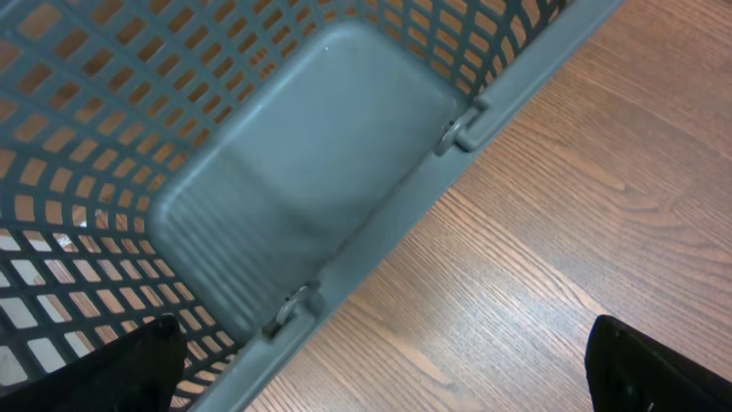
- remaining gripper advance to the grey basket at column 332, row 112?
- About 37.8 centimetres, forward only.
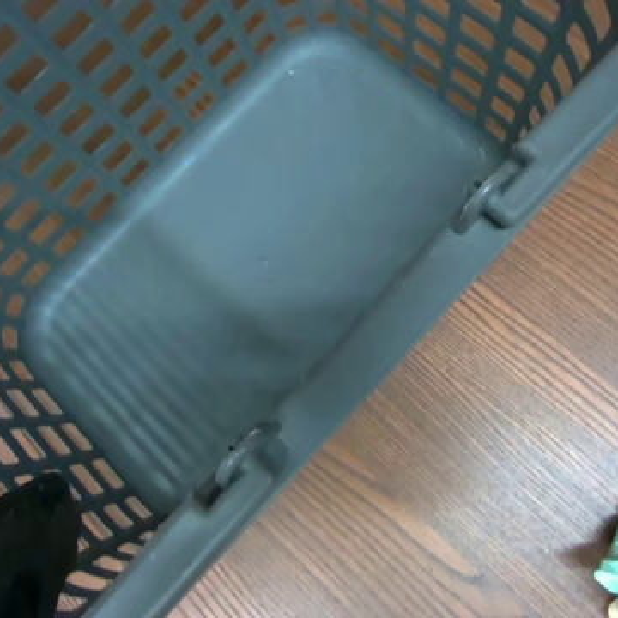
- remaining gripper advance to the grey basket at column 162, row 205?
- About 37.0 centimetres, forward only.
